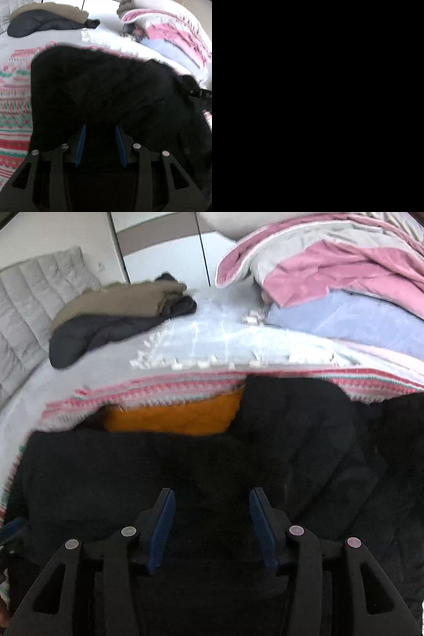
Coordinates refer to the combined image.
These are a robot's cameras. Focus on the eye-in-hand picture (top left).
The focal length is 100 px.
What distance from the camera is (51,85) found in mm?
123

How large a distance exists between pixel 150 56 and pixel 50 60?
48.3 cm

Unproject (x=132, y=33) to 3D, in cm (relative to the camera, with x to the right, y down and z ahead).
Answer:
(17.7, -46.1, 50.6)

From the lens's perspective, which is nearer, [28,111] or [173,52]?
[28,111]

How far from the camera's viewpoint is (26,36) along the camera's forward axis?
29.5 cm

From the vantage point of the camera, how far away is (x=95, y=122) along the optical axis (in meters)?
0.120

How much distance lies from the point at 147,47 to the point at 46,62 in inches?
22.58

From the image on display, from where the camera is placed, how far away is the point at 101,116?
4.91 inches

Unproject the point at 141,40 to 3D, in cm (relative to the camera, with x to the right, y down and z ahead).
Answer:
(20.8, -37.2, 46.7)

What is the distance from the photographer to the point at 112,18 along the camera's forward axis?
128.2 centimetres

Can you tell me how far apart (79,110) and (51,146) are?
0.183ft

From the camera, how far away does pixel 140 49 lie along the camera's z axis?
44.9 centimetres

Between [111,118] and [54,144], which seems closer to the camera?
[54,144]

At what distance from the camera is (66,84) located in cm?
12.8

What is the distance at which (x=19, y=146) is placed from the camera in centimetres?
9.3

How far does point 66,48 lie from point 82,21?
50.3cm

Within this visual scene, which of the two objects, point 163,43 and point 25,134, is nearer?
point 25,134
